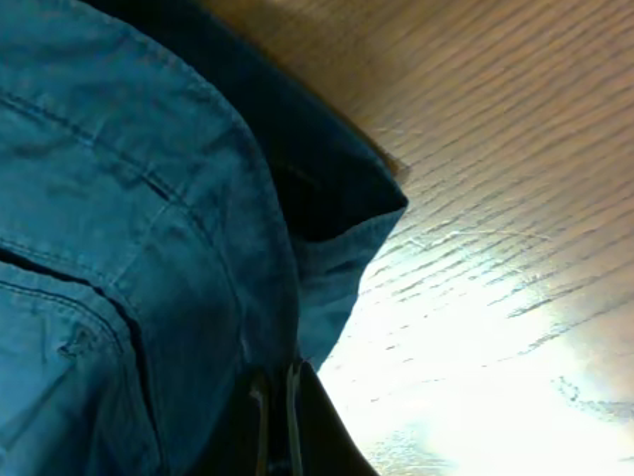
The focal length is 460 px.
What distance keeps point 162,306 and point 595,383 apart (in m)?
0.181

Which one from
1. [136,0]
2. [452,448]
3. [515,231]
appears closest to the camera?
[136,0]

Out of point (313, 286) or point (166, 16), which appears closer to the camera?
point (166, 16)

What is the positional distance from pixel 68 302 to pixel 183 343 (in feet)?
0.188

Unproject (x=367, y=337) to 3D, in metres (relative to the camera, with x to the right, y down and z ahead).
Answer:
(0.021, 0.043, 0.201)

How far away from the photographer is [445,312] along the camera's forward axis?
0.192 metres

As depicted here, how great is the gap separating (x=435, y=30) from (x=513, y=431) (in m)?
0.172

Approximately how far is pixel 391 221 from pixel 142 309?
11.1 cm

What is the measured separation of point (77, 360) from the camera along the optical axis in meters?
0.207

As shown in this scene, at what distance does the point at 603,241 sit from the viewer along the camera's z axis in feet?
0.566

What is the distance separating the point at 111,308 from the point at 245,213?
8.2 cm

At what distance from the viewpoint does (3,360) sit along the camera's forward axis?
213 millimetres

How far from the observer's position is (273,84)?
158 millimetres

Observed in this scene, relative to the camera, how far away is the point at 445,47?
15.1cm

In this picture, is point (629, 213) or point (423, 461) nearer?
point (629, 213)

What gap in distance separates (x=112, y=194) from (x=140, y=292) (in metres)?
0.043

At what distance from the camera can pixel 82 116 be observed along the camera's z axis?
16.8 cm

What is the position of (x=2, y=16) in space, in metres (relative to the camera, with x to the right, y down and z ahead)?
(-0.115, -0.081, 0.156)

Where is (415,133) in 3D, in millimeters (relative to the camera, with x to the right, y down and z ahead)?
(34, -37, 164)

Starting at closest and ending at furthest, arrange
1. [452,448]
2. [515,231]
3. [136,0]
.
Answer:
[136,0] < [515,231] < [452,448]

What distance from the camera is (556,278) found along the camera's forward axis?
18.0 cm

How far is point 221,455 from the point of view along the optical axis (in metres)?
0.061

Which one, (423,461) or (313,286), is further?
(423,461)
